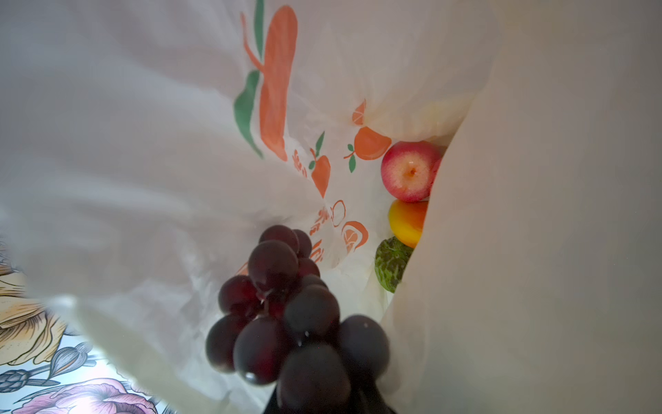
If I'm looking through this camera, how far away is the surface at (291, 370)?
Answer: Around 6.5 cm.
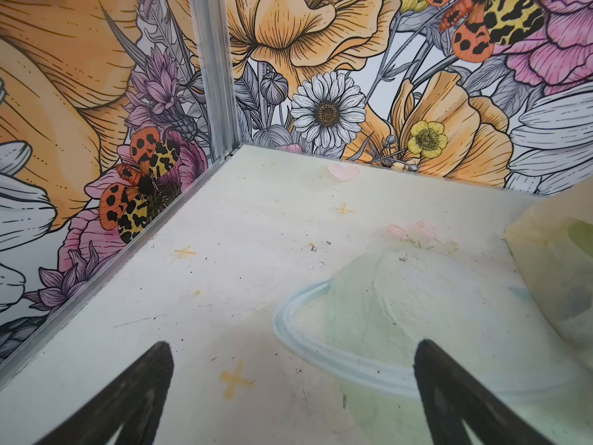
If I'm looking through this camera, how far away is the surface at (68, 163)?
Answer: Around 24.4 cm.
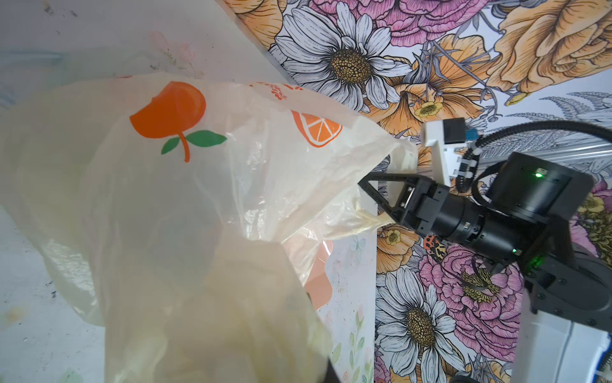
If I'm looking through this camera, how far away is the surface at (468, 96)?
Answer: Around 53.3 cm.
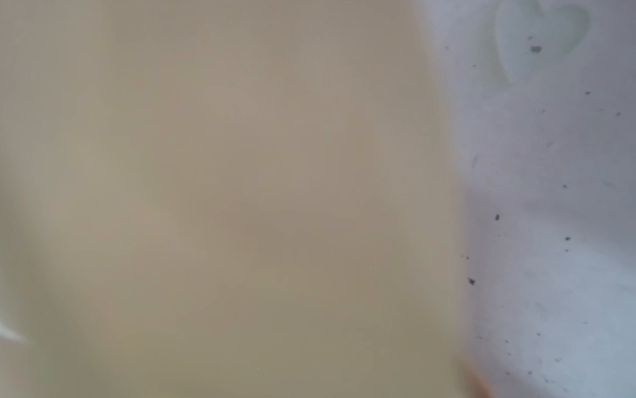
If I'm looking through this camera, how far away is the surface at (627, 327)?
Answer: Around 16.5 cm.
